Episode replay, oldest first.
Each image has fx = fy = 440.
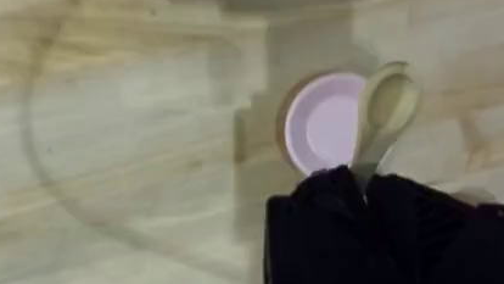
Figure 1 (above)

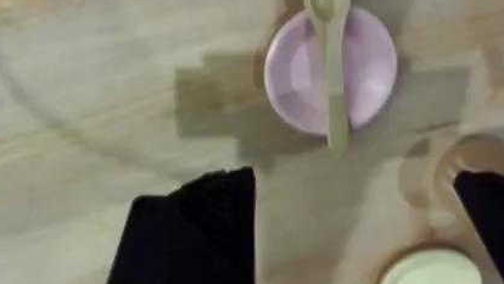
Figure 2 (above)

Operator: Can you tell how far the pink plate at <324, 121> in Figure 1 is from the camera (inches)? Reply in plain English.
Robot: The range from the camera to the pink plate at <324, 121> in Figure 1 is 13 in.
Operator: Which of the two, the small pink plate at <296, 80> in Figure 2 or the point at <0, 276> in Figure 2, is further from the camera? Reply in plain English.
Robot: Depth comparison of the small pink plate at <296, 80> in Figure 2 and the point at <0, 276> in Figure 2: the farther is the point at <0, 276> in Figure 2.
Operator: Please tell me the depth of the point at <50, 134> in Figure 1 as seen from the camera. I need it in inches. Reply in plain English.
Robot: The estimated depth of the point at <50, 134> in Figure 1 from the camera is 12 in.
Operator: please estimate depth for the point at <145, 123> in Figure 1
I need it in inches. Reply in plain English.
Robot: The camera is separated from the point at <145, 123> in Figure 1 by 12 in.
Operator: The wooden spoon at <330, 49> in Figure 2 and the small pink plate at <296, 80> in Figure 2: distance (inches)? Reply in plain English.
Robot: Going straight from the wooden spoon at <330, 49> in Figure 2 to the small pink plate at <296, 80> in Figure 2 covers 1 in.
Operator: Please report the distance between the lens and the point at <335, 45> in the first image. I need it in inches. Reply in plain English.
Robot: Along the camera's viewing axis, the point at <335, 45> in the first image is 12 in out.
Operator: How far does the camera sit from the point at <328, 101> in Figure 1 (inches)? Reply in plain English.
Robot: The estimated depth of the point at <328, 101> in Figure 1 from the camera is 12 in.
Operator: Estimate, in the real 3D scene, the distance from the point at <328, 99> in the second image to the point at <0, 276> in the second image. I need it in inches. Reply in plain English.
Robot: distance from the point at <328, 99> in the second image to the point at <0, 276> in the second image is roughly 10 in
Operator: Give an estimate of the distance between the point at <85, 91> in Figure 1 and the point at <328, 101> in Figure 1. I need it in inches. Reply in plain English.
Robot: From the point at <85, 91> in Figure 1 to the point at <328, 101> in Figure 1 it is 7 in.
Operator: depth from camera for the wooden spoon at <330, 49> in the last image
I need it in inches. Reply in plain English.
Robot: The picture puts the wooden spoon at <330, 49> in the last image at a depth of 10 in.
